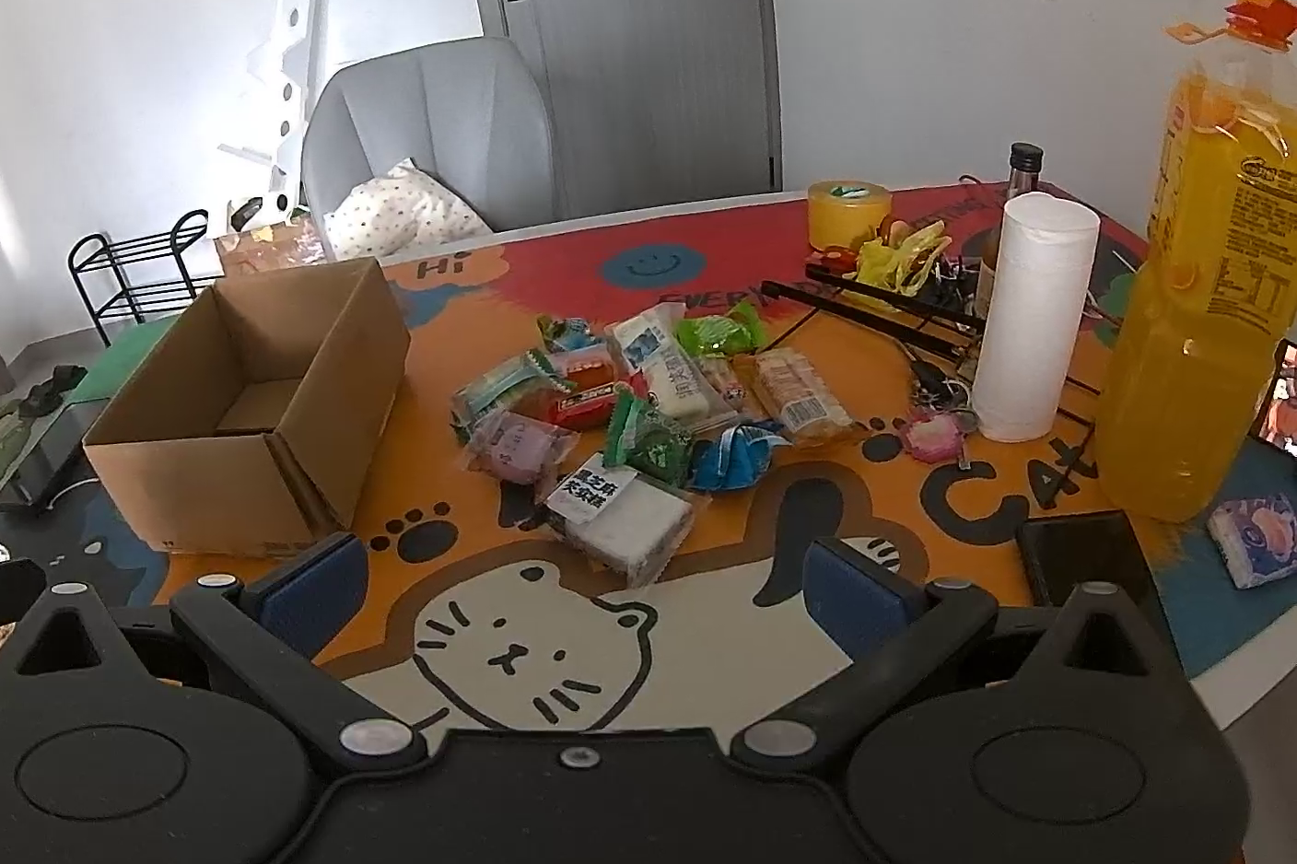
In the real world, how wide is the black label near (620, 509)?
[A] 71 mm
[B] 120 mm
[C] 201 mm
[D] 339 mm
A
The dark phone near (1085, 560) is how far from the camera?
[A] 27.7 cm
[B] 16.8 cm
A
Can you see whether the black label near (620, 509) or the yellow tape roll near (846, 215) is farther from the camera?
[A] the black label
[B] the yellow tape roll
B
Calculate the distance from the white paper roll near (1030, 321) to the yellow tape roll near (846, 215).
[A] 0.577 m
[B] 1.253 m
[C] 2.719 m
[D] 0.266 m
D
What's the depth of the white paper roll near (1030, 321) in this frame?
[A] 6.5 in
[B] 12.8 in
B
